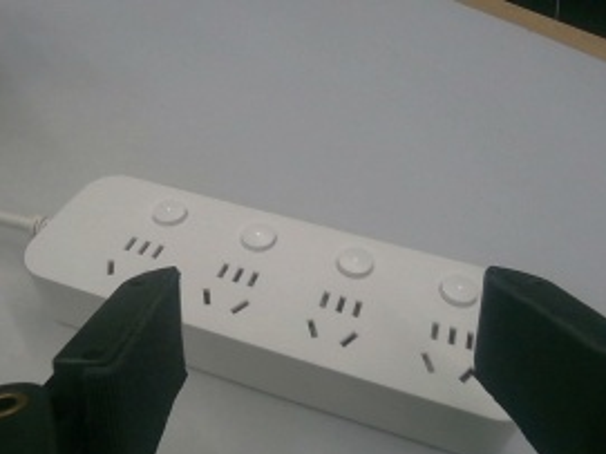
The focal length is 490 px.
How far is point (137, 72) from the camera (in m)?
0.369
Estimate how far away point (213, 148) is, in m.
0.306
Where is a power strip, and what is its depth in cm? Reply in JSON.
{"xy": [332, 316], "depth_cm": 18.1}
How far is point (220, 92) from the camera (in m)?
0.353
